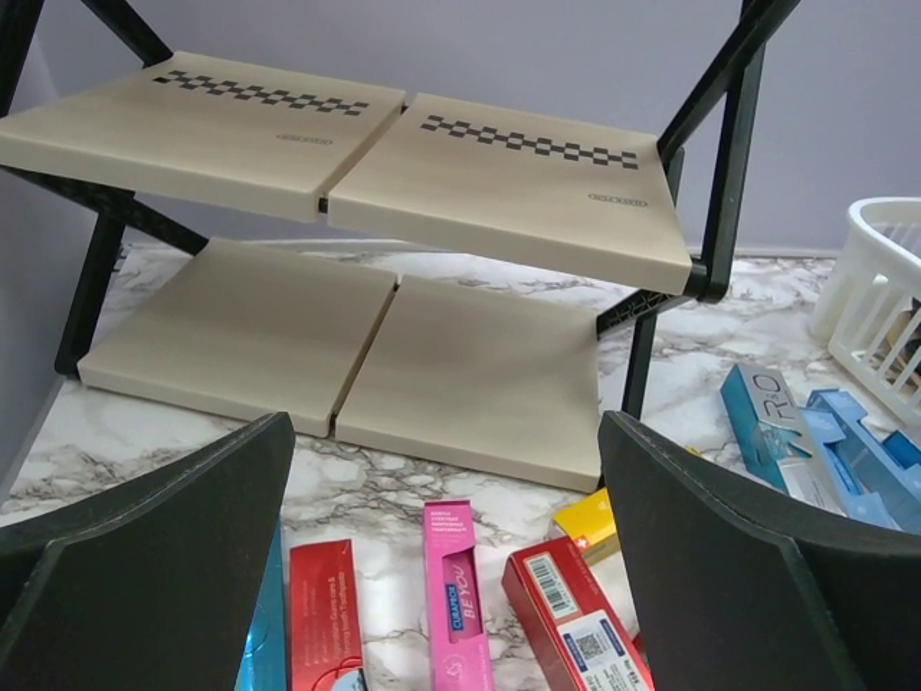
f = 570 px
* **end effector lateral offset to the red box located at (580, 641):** 7.9 cm right.
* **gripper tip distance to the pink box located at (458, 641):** 25.9 cm.
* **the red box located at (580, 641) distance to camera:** 35.2 cm.
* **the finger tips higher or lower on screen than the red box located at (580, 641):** Higher.
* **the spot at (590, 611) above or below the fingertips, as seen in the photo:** Below.
